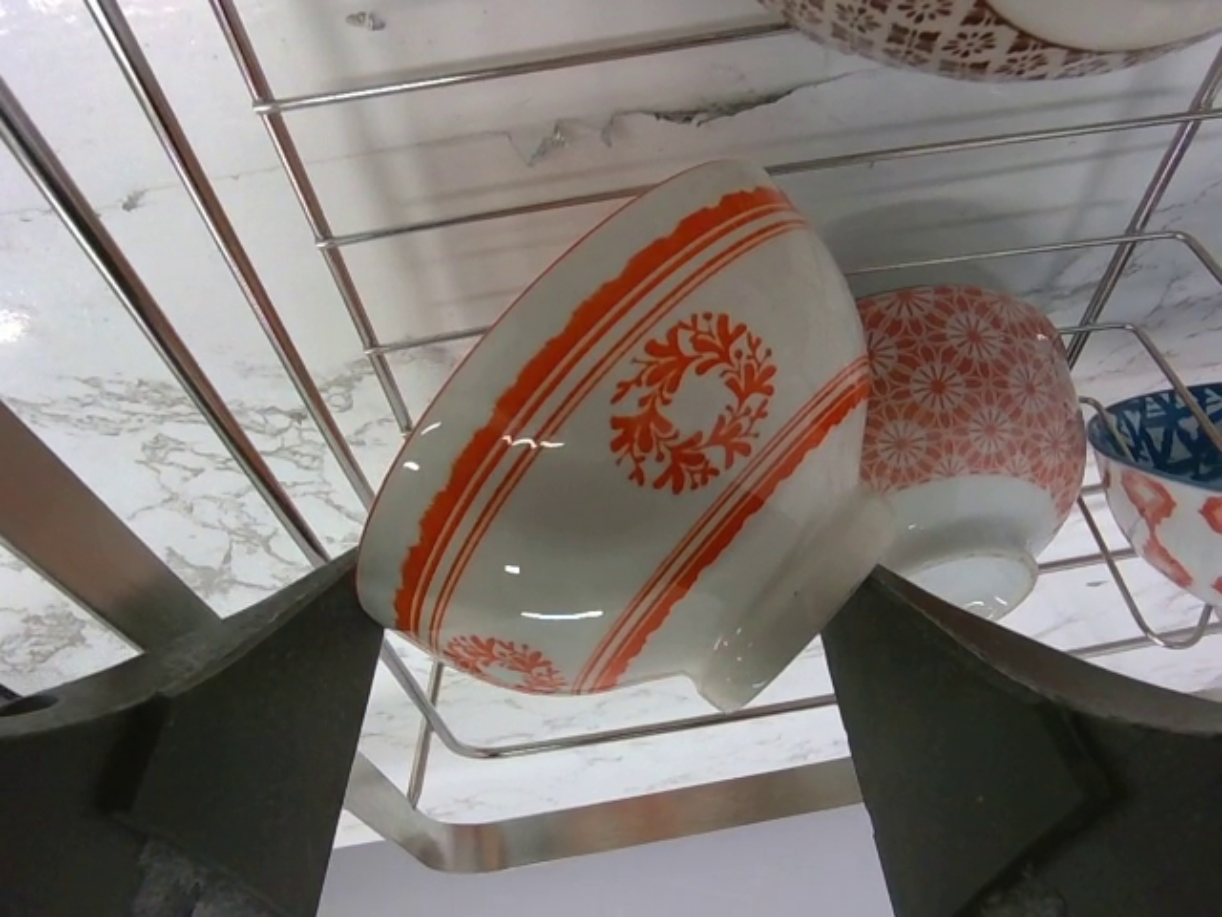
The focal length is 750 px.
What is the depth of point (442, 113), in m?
0.165
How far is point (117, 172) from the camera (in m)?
0.164
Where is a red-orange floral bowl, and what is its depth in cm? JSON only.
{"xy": [625, 501], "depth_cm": 10.4}
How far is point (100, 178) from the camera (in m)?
0.165
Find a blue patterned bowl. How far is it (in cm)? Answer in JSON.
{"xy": [1186, 459], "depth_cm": 23.3}
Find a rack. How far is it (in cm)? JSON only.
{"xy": [808, 788], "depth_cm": 22.9}
